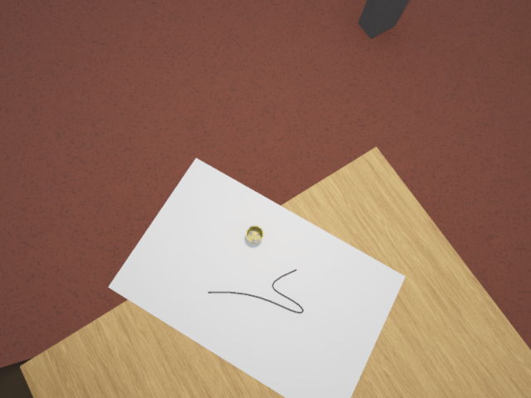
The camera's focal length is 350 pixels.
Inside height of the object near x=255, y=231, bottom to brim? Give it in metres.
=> 0.039
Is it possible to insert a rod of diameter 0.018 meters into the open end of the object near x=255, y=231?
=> yes
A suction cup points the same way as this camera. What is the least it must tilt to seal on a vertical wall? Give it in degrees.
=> 75
